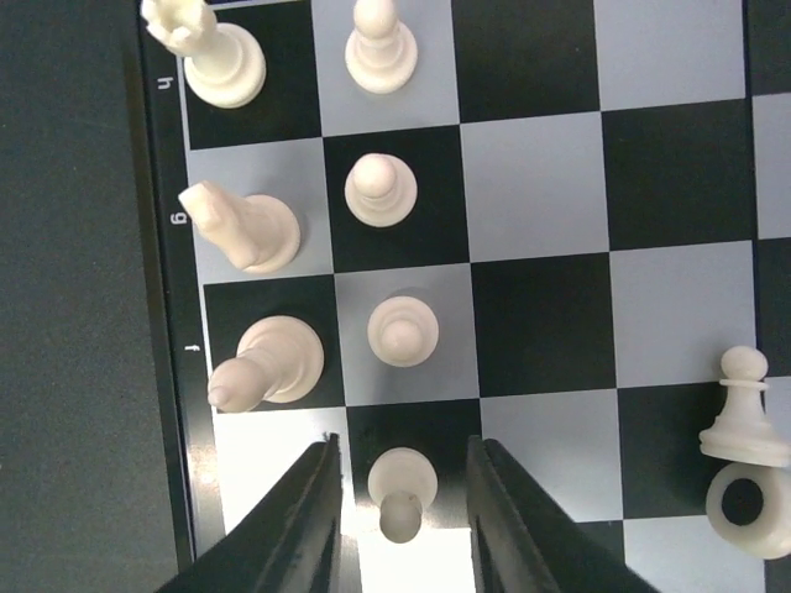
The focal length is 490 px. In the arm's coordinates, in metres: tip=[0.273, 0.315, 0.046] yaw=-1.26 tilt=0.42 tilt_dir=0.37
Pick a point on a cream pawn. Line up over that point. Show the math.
Cream pawn: at (397, 496)
Going straight down, the gripper lands at: (406, 438)
Offset right in the image ≈ -0.002 m
Offset up in the image ≈ -0.008 m
Image right, in the arm's axes = (cos(yaw), sin(yaw)) = (cos(-1.26), sin(-1.26)) = (0.306, -0.952)
Image up, in the arm's axes = (-sin(yaw), cos(yaw)) = (0.952, 0.306)
Move = offset right · image right + offset up · image up = -0.002 · (0.306, -0.952) + (-0.008) · (0.952, 0.306) = (-0.008, -0.001) m
Goal = tip + move = (0.273, 0.315) + (-0.008, -0.001) = (0.265, 0.314) m
Distance to move = √((-0.008)² + (-0.001)²) = 0.008 m
Lined up before moving (within 0.02 m)? 0.008 < 0.02, so yes
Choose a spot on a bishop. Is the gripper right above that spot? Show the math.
Bishop: at (266, 366)
Going straight down, the gripper lands at: (406, 438)
Offset right in the image ≈ -0.026 m
Offset up in the image ≈ 0.021 m
Image right, in the arm's axes = (cos(yaw), sin(yaw)) = (cos(-1.26), sin(-1.26)) = (0.306, -0.952)
Image up, in the arm's axes = (-sin(yaw), cos(yaw)) = (0.952, 0.306)
Move = offset right · image right + offset up · image up = -0.026 · (0.306, -0.952) + 0.021 · (0.952, 0.306) = (0.012, 0.031) m
Goal = tip + move = (0.273, 0.315) + (0.012, 0.031) = (0.285, 0.346) m
Distance to move = √(0.012² + 0.031²) = 0.033 m
Lined up (within 0.02 m)? 0.033 ≥ 0.02, so no
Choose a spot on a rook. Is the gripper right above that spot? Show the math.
Rook: at (216, 57)
Going straight down, the gripper lands at: (406, 438)
Offset right in the image ≈ -0.038 m
Offset up in the image ≈ 0.082 m
Image right, in the arm's axes = (cos(yaw), sin(yaw)) = (cos(-1.26), sin(-1.26)) = (0.306, -0.952)
Image up, in the arm's axes = (-sin(yaw), cos(yaw)) = (0.952, 0.306)
Move = offset right · image right + offset up · image up = -0.038 · (0.306, -0.952) + 0.082 · (0.952, 0.306) = (0.066, 0.061) m
Goal = tip + move = (0.273, 0.315) + (0.066, 0.061) = (0.339, 0.376) m
Distance to move = √(0.066² + 0.061²) = 0.090 m
Lined up (within 0.02 m)? 0.090 ≥ 0.02, so no
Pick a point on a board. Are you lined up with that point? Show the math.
Board: at (532, 173)
Going straight down, the gripper lands at: (406, 438)
Offset right in the image ≈ 0.029 m
Offset up in the image ≈ 0.060 m
Image right, in the arm's axes = (cos(yaw), sin(yaw)) = (cos(-1.26), sin(-1.26)) = (0.306, -0.952)
Image up, in the arm's axes = (-sin(yaw), cos(yaw)) = (0.952, 0.306)
Move = offset right · image right + offset up · image up = 0.029 · (0.306, -0.952) + 0.060 · (0.952, 0.306) = (0.066, -0.009) m
Goal = tip + move = (0.273, 0.315) + (0.066, -0.009) = (0.339, 0.306) m
Distance to move = √(0.066² + (-0.009)²) = 0.067 m
Lined up (within 0.02 m)? 0.067 ≥ 0.02, so no
